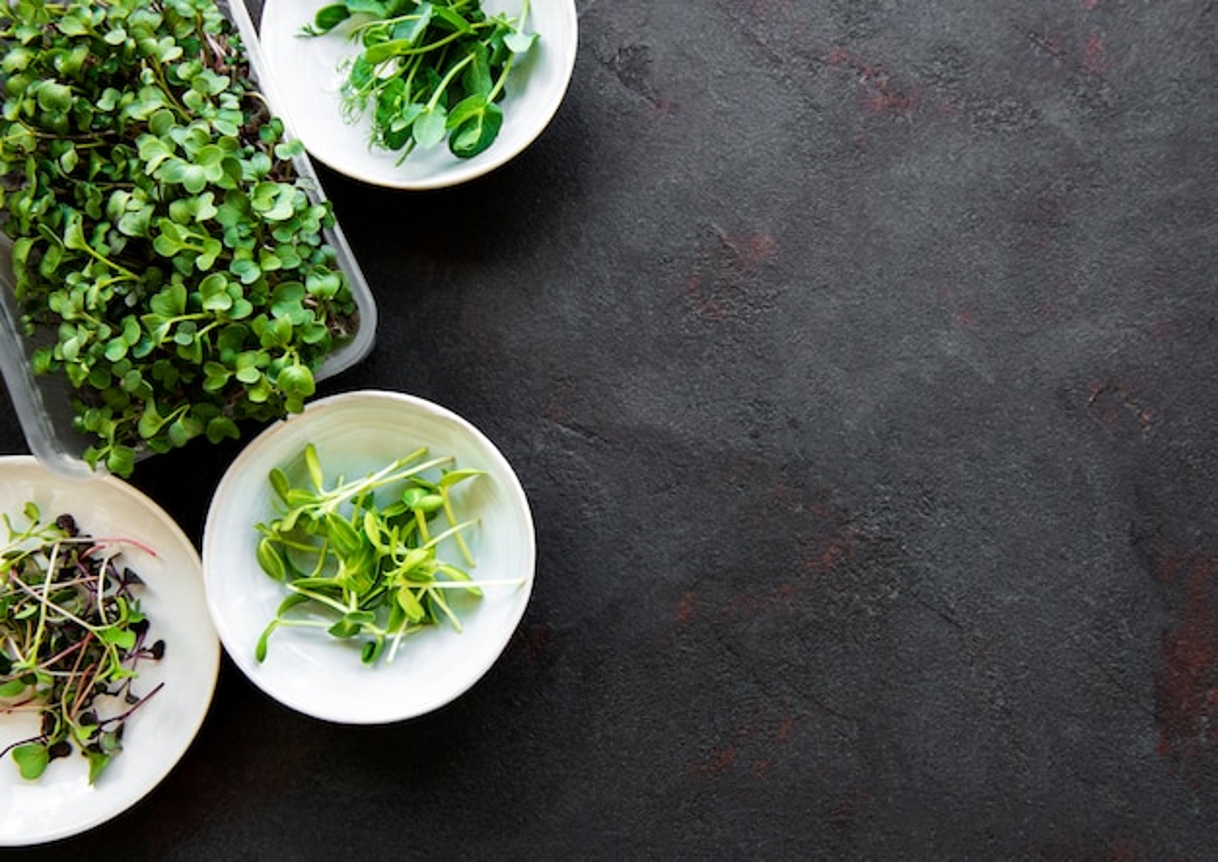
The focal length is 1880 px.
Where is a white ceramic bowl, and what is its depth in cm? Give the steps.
Pixel: (335, 660)
Edges: (300, 711), (436, 407)
Size in pixels = √((436 - 300)² + (711 - 407)²) = 333 px
Physical size ≈ 13.0 cm
Depth = focal length × physical size / size in pixels = 1880 × 13.0 / 333 = 73.4 cm
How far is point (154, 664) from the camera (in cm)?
74.8
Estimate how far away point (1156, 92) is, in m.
0.76
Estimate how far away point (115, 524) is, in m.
0.74
